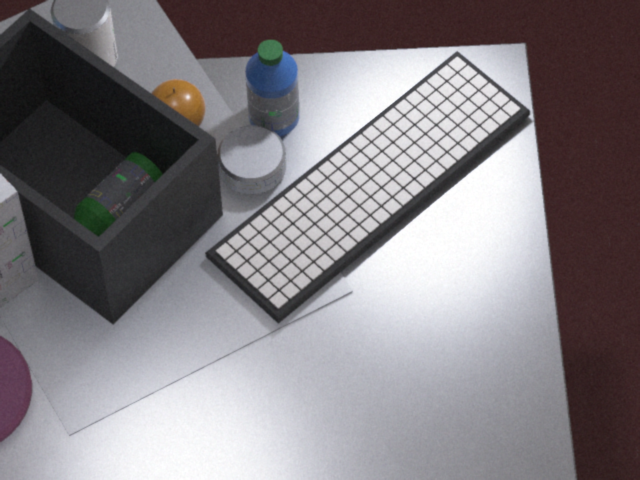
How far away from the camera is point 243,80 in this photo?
2.921 metres

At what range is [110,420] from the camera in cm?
267.1

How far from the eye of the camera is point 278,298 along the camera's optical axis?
273.0 cm

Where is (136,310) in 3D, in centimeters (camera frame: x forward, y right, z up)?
(274.5, -22.0, -8.5)

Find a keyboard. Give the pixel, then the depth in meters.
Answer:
[366,186], 2.811 meters

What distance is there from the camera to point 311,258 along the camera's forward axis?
276.0 centimetres

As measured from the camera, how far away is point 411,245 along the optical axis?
2.789 m

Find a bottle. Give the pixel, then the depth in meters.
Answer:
[272, 89], 2.790 meters

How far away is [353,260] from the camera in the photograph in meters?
2.770

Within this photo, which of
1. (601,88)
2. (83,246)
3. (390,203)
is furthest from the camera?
(601,88)

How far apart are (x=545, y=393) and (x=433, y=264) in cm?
21.8

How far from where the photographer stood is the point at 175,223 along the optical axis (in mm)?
2713

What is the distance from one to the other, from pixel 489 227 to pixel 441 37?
97.0 cm

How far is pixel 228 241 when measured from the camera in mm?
2773

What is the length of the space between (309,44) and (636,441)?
86.6 cm

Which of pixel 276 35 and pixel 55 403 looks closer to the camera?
pixel 55 403

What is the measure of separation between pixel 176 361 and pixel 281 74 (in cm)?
37.5

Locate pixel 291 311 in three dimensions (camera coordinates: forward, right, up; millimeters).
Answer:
(2734, -34, -86)
